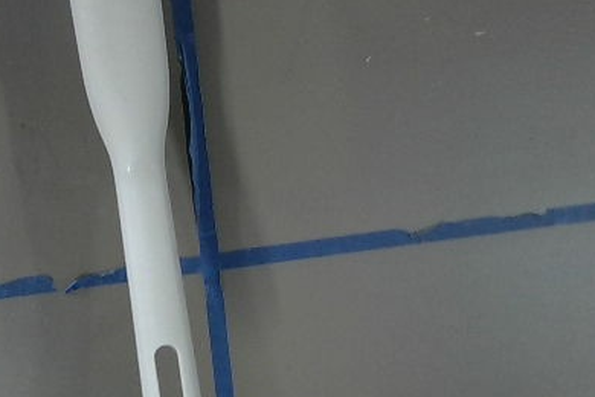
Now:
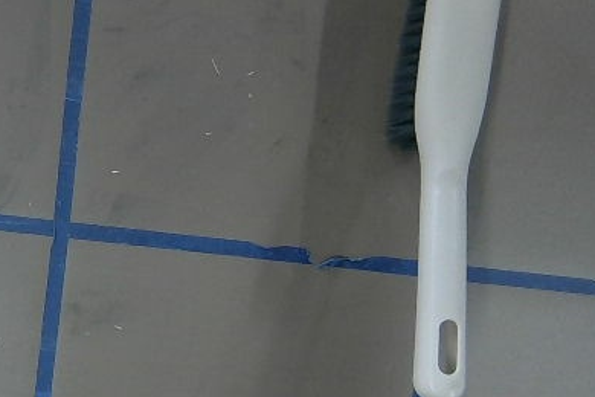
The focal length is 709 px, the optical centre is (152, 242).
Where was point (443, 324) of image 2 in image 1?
[158, 352]
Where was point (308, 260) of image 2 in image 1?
[52, 287]
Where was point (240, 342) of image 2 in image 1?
[0, 396]
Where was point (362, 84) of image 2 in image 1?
[55, 71]
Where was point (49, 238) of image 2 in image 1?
out of view
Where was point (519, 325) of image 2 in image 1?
[320, 301]
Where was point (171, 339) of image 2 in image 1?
out of view
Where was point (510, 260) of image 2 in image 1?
[289, 230]
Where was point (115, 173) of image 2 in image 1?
out of view
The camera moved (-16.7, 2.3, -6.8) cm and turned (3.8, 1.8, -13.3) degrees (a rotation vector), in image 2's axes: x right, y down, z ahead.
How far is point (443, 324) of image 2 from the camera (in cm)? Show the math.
Match in image 1: (158, 352)
Lens distortion: small
Corrected for the turn = (158, 352) rotated by (-3.8, -1.8, 13.3) degrees = (105, 396)
Shift in x = 105 - 443 = -338 px
Pixels from centre = 105 - 152 = -47 px
Depth = (focal length * move right - pixels from centre * move ahead) / shift = (709 * (-16.7) - (-47) * (-6.8)) / (-338) = (-11840.3 - 319.6) / (-338) = -12159.9 / (-338) = 36.0 cm
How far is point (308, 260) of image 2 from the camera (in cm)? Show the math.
Match in image 1: (52, 287)
Lens distortion: small
Corrected for the turn = (52, 287) rotated by (-3.8, -1.8, 13.3) degrees = (16, 307)
Shift in x = 16 - 308 = -292 px
Pixels from centre = 16 - 152 = -136 px
Depth = (focal length * move right - pixels from centre * move ahead) / shift = (709 * (-16.7) - (-136) * (-6.8)) / (-292) = (-11840.3 - 924.8) / (-292) = -12765.1 / (-292) = 43.7 cm
